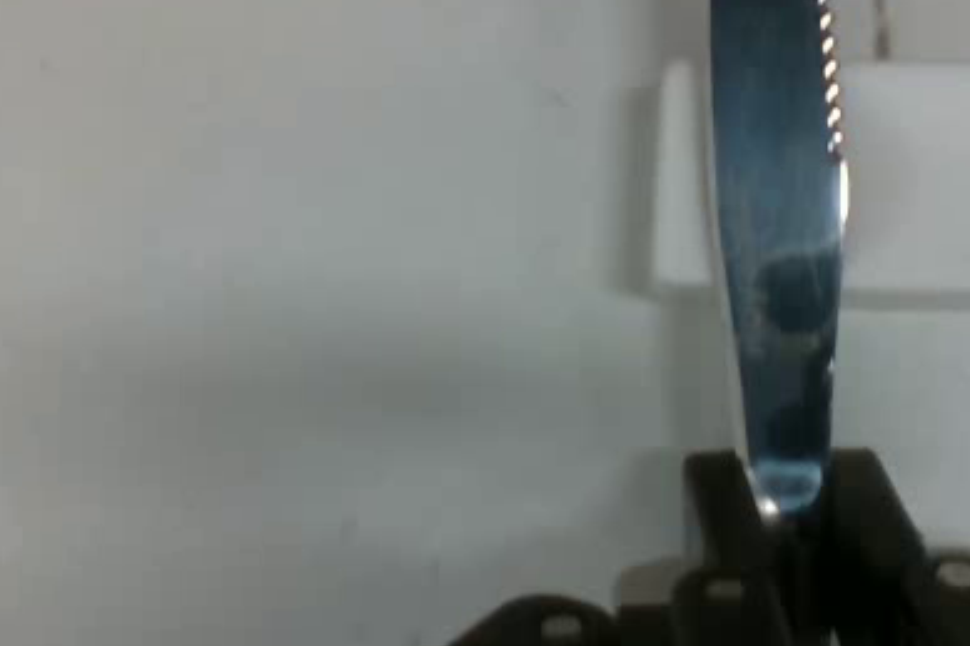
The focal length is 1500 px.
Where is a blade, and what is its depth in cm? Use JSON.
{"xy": [776, 115], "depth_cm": 18.1}
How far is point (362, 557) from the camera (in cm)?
23.1
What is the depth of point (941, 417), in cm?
21.6
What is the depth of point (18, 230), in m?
0.242
